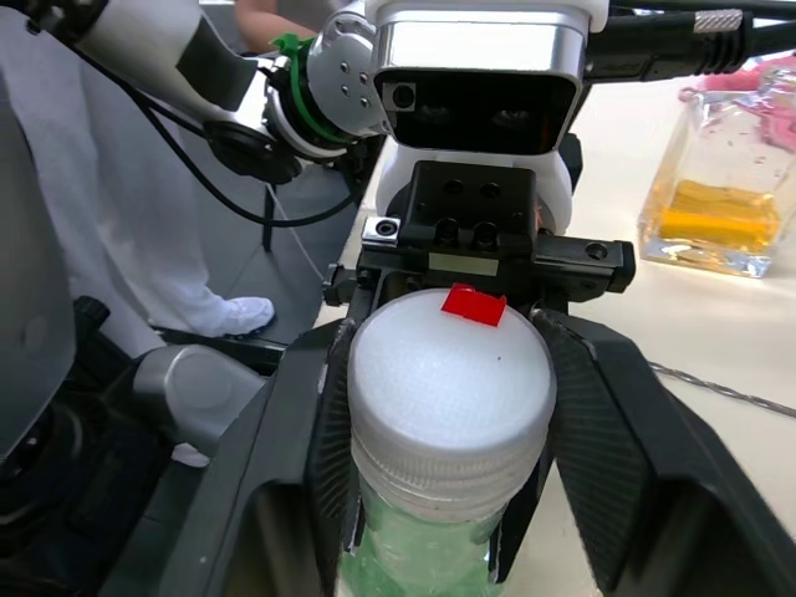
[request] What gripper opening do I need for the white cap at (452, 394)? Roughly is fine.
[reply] 3 centimetres.
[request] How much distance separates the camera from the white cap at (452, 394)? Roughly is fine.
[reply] 8 centimetres.
